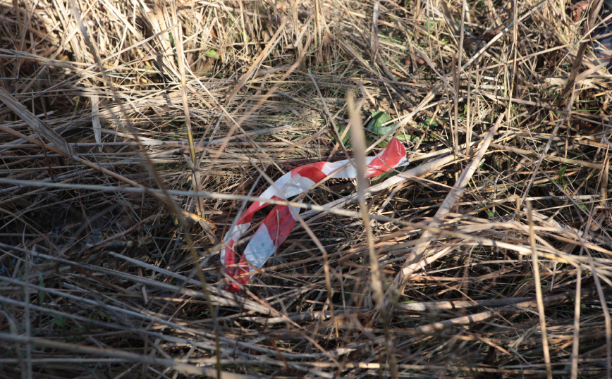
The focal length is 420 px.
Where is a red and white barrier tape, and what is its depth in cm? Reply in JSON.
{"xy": [285, 216], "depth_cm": 99.2}
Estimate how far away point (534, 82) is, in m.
1.305
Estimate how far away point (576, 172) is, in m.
1.093
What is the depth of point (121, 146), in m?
1.173
